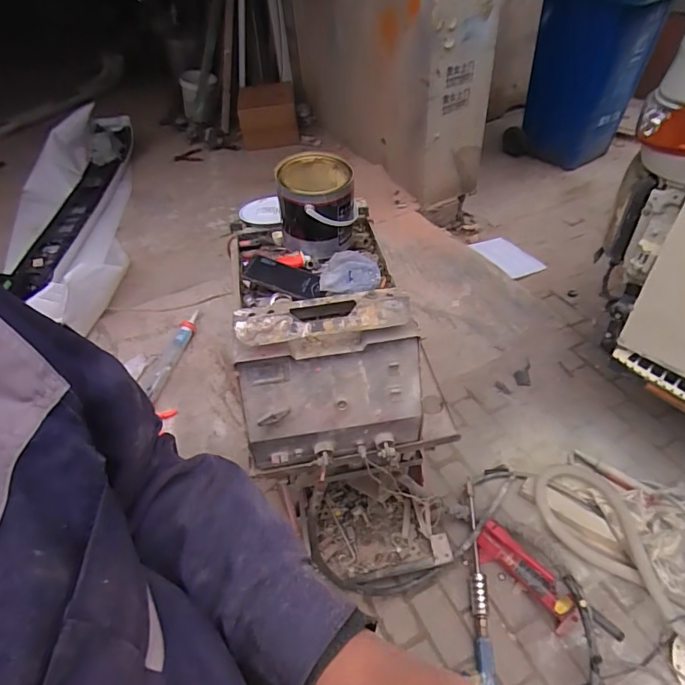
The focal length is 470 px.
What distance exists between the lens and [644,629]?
1.230 m

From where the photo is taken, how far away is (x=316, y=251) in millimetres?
985

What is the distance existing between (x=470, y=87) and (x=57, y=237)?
7.152ft

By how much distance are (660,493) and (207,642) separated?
153.7 cm

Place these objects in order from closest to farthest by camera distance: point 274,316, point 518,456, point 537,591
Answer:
point 274,316
point 537,591
point 518,456

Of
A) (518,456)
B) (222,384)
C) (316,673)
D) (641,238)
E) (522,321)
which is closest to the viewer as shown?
(316,673)

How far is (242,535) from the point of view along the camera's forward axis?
1.133 feet

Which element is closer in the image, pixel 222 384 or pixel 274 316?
pixel 274 316

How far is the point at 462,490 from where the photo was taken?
4.944 ft

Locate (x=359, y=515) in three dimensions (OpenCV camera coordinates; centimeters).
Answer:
(4.9, 51.0, 138.0)

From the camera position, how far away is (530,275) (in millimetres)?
2264

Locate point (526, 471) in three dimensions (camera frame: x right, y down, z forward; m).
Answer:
(0.615, 0.430, 1.572)

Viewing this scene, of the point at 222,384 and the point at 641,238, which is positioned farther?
the point at 222,384

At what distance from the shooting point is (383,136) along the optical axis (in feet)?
8.592

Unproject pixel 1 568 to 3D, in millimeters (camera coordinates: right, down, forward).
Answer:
(-134, 88, 184)

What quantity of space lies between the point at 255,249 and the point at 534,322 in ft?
4.686

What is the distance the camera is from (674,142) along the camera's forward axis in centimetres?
95.3

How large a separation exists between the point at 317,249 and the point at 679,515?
4.218 feet

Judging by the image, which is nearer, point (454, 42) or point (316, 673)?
point (316, 673)

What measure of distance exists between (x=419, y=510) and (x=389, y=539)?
122 millimetres

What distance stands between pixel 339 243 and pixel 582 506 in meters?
1.125

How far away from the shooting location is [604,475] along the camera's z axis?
1.498 m

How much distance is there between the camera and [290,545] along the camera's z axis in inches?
14.25
